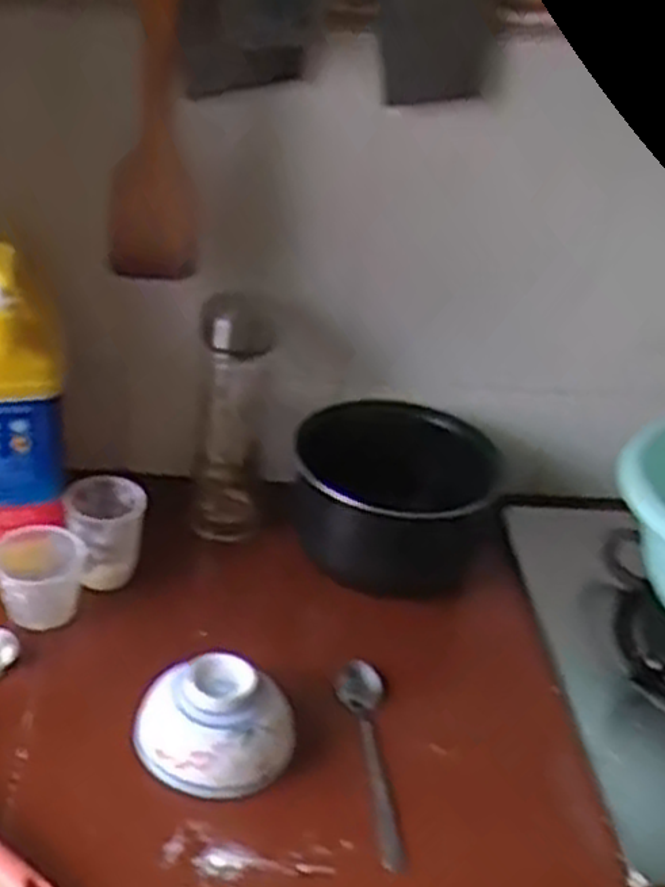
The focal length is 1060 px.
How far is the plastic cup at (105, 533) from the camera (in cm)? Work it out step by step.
Edge pixels: (105, 474), (105, 593)
True size ≈ 9.7 cm
Apparent size = 593 − 474 = 119 px
Depth = focal length × true size ÷ apparent size = 1060 × 9.7 ÷ 119 = 86.4 cm
